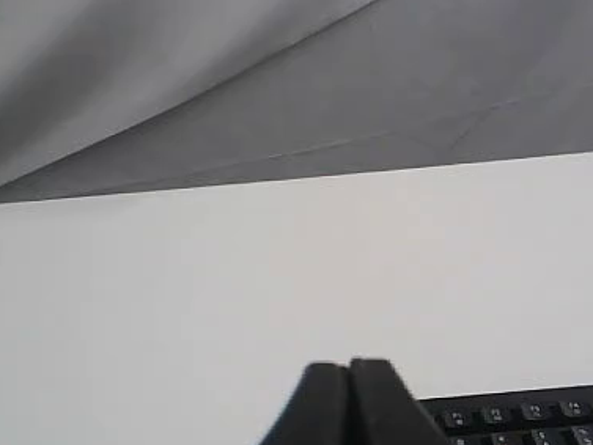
**Of the surface at [428, 330] and the surface at [60, 69], is the latter farther from the camera? Write 1 for yes and 0 for no.**
1

**Find the depth of the surface at [167, 140]. Answer in centimetres. Tell me briefly.**
Roughly 99.3 cm from the viewpoint.

**Report the depth value at the surface at [16, 236]. Answer in centimetres. Answer in a sentence.**
It's roughly 59.1 cm from the lens.

**how far away is the surface at [222, 370] from the surface at [167, 140]
Answer in centimetres. Tell me briefly.**
Somewhere around 59.3 cm.

**Compute the depth of the surface at [360, 299] in camera coordinates. Answer in centimetres. Tell me briefly.**
Somewhere near 49.1 cm.

**What is the distance between the camera and the surface at [222, 370], in centimetres? Tell me briefly.**
Maybe 44.3 cm.

